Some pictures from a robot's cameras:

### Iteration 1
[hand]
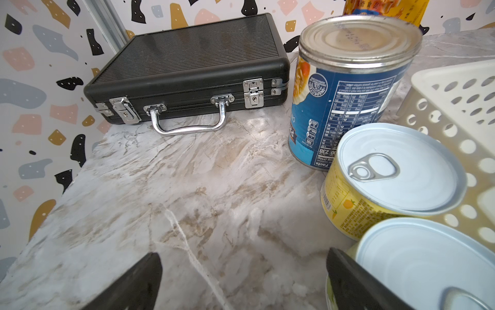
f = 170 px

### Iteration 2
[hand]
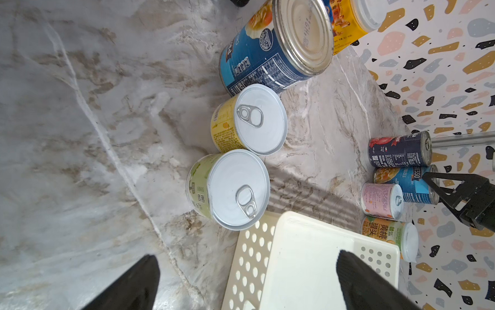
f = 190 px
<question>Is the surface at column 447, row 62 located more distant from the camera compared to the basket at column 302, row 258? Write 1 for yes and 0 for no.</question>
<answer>1</answer>
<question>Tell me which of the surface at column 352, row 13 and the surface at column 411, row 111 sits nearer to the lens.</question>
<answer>the surface at column 352, row 13</answer>
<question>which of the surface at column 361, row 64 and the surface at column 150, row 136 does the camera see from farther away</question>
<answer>the surface at column 361, row 64</answer>
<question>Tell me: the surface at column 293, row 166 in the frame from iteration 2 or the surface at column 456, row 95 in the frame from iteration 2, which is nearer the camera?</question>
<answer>the surface at column 293, row 166 in the frame from iteration 2</answer>
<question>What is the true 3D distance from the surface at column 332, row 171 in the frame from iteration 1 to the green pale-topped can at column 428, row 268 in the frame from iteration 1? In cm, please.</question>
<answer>7.1 cm</answer>
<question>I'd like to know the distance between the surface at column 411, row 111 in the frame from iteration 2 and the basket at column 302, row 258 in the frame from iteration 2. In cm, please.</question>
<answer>63.7 cm</answer>
